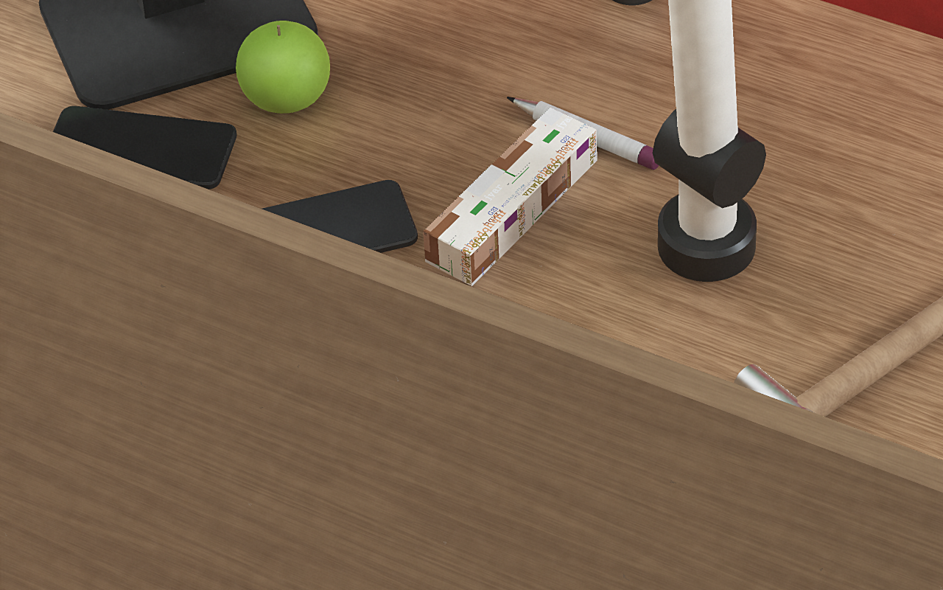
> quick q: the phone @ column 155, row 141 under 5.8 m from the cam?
yes
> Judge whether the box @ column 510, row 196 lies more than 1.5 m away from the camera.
yes
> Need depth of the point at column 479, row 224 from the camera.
2.4 m
